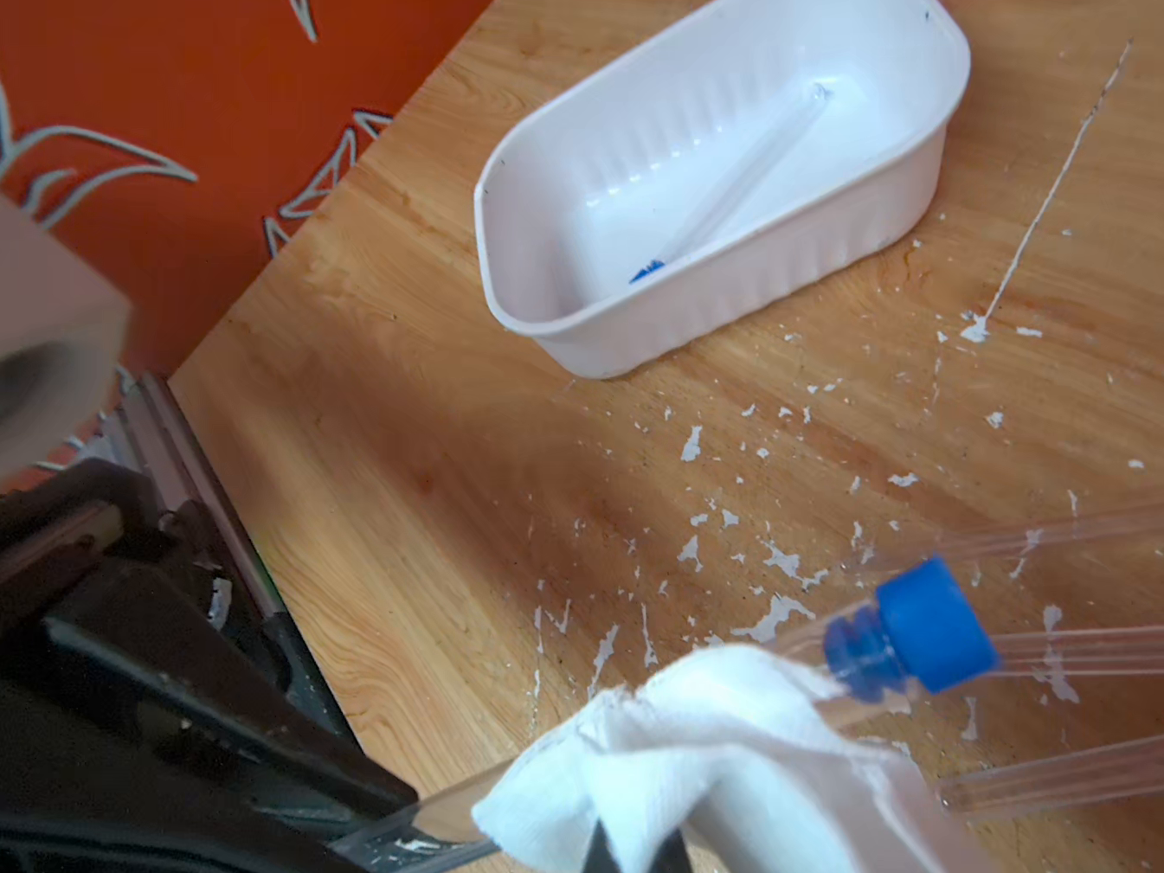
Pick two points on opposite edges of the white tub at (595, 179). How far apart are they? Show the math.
Actual span ≈ 24.7 cm
Edge pixels: (482, 277), (965, 42)
Span in pixels = √((965 - 482)² + (277 - 42)²) = 537 px
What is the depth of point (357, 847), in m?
0.12
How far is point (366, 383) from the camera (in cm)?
43.1
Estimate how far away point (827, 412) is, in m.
0.28
